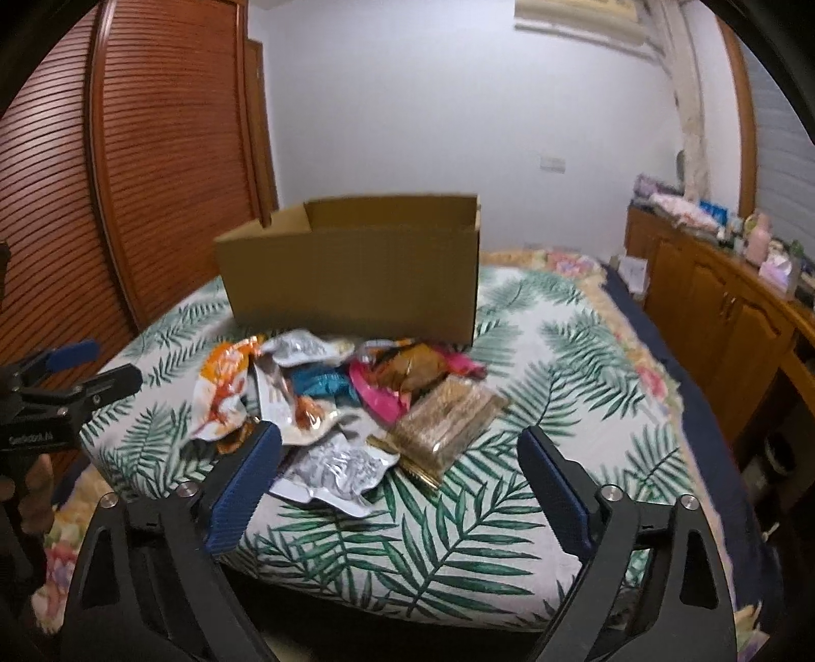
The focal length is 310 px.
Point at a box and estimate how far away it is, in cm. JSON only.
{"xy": [388, 265], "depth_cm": 28.8}
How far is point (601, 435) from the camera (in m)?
0.205
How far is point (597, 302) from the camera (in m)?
0.931
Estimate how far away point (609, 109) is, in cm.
127.0
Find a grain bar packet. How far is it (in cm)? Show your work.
Position in the image: (437, 431)
Edge pixels: (421, 400), (470, 442)
Apparent size = √((470 − 421)² + (442 − 400)²) = 65 px
Physical size ≈ 4.7 cm
Distance = focal length × physical size / apparent size = 310 × 4.7 / 65 = 22.4 cm
